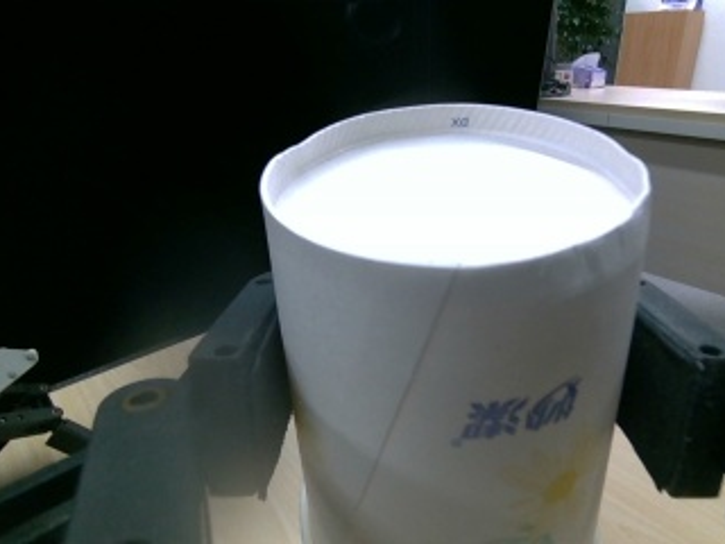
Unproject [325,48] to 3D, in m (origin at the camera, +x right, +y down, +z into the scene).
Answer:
(-0.042, -0.256, 0.568)

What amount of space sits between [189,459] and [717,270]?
5.437 feet

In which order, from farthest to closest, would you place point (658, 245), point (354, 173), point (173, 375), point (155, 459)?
point (658, 245)
point (173, 375)
point (354, 173)
point (155, 459)

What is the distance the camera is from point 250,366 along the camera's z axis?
72 millimetres

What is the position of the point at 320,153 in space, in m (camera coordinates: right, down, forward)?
(-0.007, -0.020, 0.086)

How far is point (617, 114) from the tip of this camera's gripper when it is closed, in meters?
1.579

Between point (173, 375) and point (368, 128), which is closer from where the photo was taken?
point (368, 128)

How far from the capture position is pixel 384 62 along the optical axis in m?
0.608

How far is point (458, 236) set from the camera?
63 mm

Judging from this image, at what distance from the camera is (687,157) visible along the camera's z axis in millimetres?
1317

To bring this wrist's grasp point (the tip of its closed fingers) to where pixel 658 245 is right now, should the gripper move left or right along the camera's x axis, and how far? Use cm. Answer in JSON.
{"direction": "right", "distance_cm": 90.2}

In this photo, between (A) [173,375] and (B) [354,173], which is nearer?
(B) [354,173]

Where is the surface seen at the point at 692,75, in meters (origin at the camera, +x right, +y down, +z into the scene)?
(2.023, -1.207, 2.850)

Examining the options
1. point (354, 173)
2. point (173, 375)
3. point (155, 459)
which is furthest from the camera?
point (173, 375)

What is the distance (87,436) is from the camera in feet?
1.227

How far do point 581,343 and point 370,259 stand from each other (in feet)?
0.095

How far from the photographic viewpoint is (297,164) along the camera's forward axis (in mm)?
82

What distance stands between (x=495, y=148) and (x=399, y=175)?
2.0 centimetres

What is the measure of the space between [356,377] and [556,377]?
2.5cm

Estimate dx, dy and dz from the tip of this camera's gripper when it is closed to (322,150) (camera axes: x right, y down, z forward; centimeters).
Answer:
(-2.5, -2.7, -2.5)

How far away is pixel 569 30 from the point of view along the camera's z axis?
2.219 metres

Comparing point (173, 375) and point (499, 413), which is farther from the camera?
point (173, 375)

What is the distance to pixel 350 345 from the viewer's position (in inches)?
2.45

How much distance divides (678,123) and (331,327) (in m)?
1.565

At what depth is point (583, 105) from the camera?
1.491 m

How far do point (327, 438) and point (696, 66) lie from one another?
3.653m

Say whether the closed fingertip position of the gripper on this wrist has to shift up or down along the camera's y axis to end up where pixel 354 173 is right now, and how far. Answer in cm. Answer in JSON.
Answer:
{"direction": "up", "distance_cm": 2.3}
